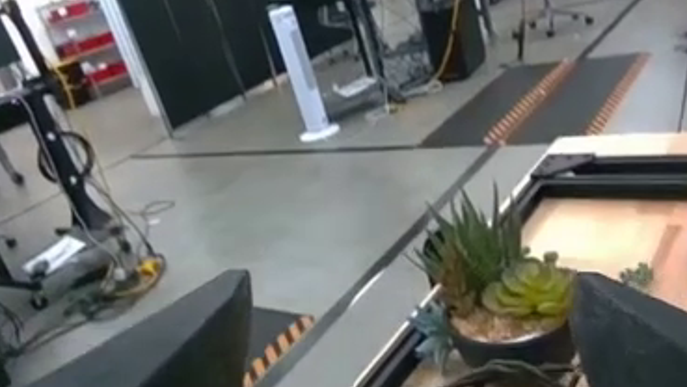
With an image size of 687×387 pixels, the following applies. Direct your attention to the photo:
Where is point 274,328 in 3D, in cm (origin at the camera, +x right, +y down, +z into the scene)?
(-25.3, 49.9, 223.4)

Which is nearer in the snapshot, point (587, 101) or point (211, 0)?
point (587, 101)

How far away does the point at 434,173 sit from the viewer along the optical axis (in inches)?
123.24

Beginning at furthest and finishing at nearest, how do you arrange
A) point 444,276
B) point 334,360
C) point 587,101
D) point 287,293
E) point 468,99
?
point 468,99 → point 587,101 → point 287,293 → point 334,360 → point 444,276

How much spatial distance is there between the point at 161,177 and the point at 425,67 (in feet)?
7.181

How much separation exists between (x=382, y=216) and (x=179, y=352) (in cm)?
278.6

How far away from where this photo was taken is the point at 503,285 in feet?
1.402

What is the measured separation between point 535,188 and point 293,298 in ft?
5.987

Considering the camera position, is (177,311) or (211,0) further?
(211,0)

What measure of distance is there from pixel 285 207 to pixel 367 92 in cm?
162.9

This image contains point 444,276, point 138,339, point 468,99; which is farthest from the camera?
point 468,99

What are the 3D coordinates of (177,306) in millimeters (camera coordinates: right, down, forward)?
(-24, 17, 89)

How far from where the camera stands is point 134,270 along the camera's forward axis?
9.896 feet

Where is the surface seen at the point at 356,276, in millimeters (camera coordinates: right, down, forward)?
(54, 334, 2434)

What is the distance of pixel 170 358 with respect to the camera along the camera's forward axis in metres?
0.071

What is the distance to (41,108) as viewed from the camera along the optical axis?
3071 mm

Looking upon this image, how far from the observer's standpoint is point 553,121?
3.265 meters

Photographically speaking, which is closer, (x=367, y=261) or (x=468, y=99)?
(x=367, y=261)

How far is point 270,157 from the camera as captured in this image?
421.0 cm

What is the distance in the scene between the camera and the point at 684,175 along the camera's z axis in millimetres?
610

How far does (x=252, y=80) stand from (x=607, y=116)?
3.354 meters

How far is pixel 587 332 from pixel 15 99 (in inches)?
130.97

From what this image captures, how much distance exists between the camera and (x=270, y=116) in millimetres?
5117
